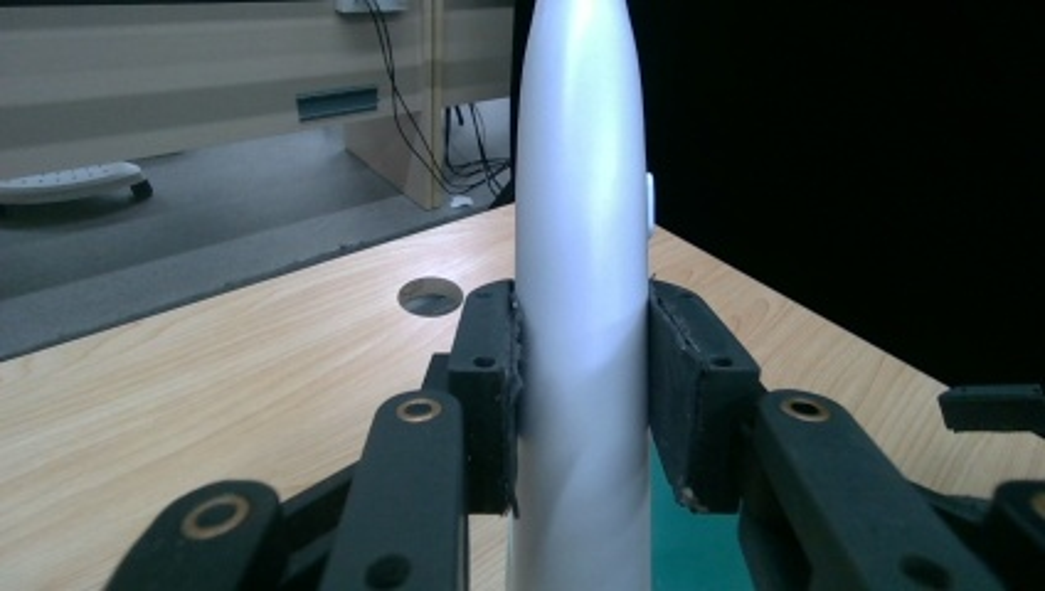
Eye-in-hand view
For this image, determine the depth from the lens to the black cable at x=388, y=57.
1.368 meters
